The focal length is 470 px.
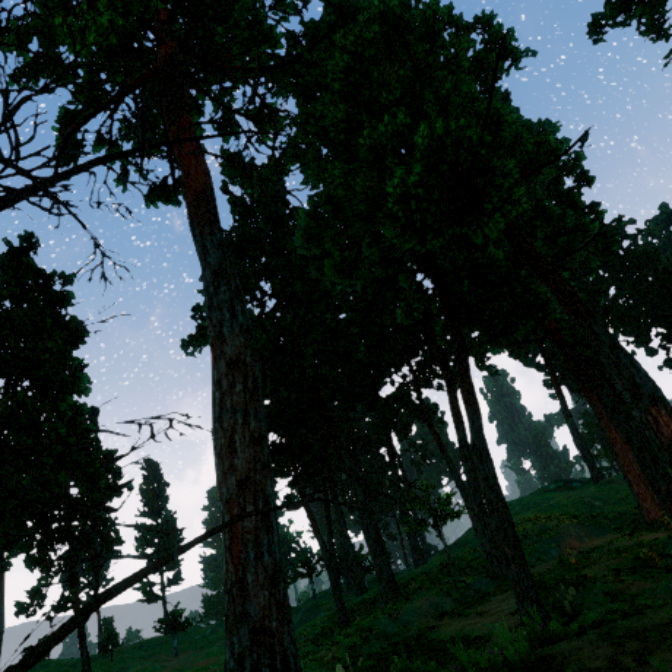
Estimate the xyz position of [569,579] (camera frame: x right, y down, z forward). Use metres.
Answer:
(7.96, 8.36, 15.47)

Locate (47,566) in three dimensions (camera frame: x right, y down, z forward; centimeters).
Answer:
(-1895, 1516, 2910)

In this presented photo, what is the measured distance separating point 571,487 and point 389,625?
126 feet

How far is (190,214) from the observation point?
11.9m

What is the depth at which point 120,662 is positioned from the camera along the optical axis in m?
47.2

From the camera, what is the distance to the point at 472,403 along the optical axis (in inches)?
563

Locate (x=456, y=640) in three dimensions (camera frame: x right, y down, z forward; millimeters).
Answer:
(3474, 8821, 12843)

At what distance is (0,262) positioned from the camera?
28.2 metres

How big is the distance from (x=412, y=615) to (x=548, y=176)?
19.6 m

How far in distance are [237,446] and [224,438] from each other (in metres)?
0.33

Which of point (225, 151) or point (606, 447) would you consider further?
point (606, 447)

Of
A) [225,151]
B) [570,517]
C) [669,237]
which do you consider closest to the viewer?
[225,151]

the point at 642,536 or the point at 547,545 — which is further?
the point at 547,545

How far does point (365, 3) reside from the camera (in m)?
17.7

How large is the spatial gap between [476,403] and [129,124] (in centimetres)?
2106

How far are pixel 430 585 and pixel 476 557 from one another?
1268 centimetres

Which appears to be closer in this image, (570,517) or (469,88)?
(469,88)

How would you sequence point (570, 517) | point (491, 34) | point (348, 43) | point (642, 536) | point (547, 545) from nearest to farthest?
point (348, 43)
point (491, 34)
point (642, 536)
point (547, 545)
point (570, 517)

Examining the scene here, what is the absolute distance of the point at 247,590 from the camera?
741cm

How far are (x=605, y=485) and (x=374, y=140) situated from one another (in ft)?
127

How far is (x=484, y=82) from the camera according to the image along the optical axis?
17.9 m

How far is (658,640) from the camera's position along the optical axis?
499 cm

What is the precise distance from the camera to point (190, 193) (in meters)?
12.1
